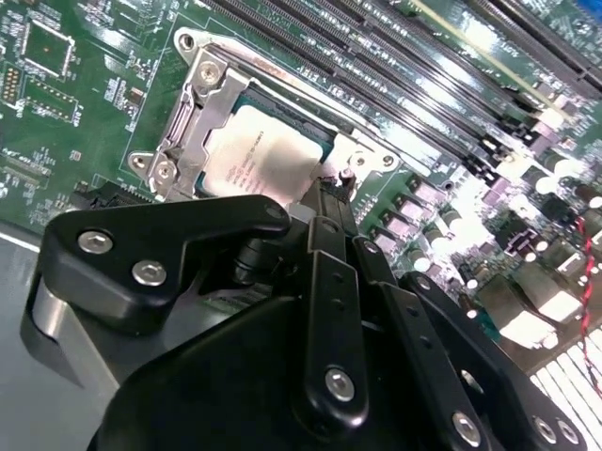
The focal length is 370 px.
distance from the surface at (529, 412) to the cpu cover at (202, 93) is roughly 144 mm
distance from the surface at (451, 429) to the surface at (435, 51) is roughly 129 mm
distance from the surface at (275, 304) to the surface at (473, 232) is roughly 135 mm
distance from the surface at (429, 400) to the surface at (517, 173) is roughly 116 mm
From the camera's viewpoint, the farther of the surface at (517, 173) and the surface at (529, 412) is the surface at (517, 173).
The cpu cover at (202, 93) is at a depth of 145 mm.
